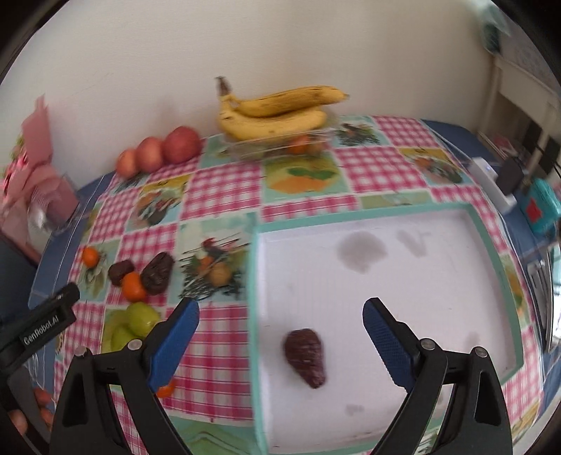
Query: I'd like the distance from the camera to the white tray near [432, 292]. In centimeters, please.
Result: 19 centimeters
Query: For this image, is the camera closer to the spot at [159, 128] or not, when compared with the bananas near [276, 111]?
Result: no
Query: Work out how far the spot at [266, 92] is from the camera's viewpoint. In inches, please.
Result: 14 inches
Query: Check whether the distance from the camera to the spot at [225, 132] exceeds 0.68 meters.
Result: no
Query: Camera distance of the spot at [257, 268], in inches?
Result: 9 inches
